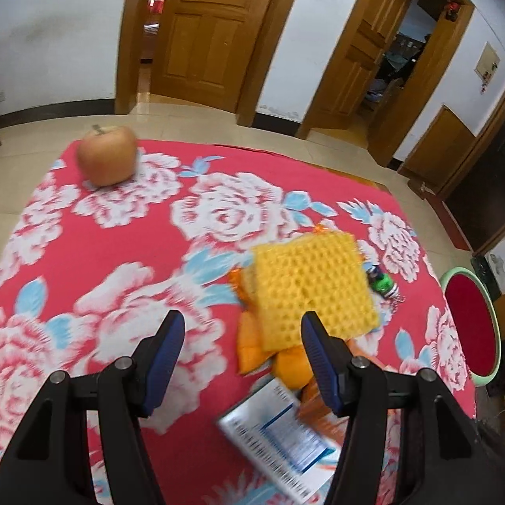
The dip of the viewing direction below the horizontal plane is 51°.
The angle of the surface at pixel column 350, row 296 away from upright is 69°.
